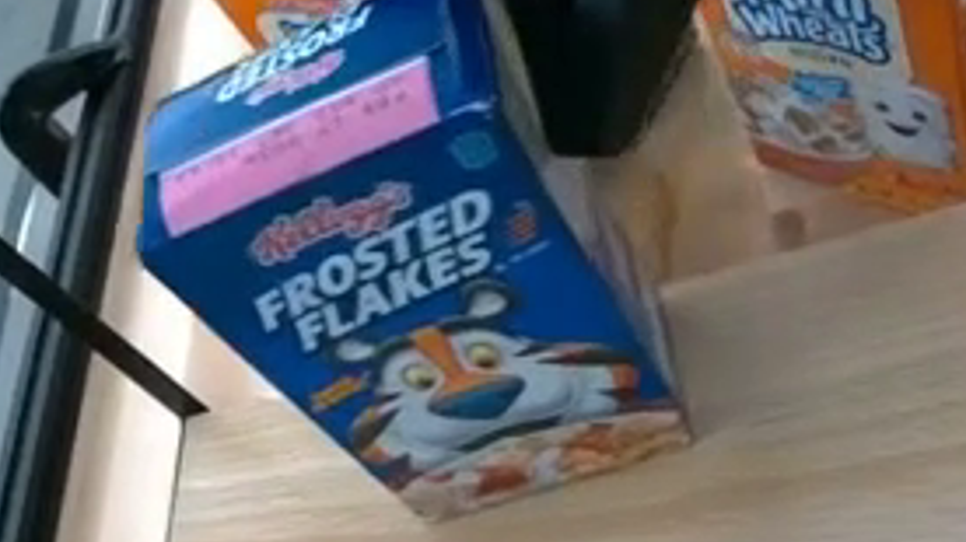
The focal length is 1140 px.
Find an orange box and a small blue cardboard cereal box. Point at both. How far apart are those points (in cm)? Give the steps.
Orange box: pixel (883, 8), depth ≈ 25.0 cm
Small blue cardboard cereal box: pixel (418, 284), depth ≈ 21.5 cm
Gap across the image ≈ 12.5 cm
Depth gap = 25.0 - 21.5 = 3.5 cm
Distance = √(gap across the image² + depth gap²) = √(12.5² + 3.5²) = 13.0 cm
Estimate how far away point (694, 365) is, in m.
0.28
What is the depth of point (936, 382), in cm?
24.3
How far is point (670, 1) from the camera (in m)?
0.20
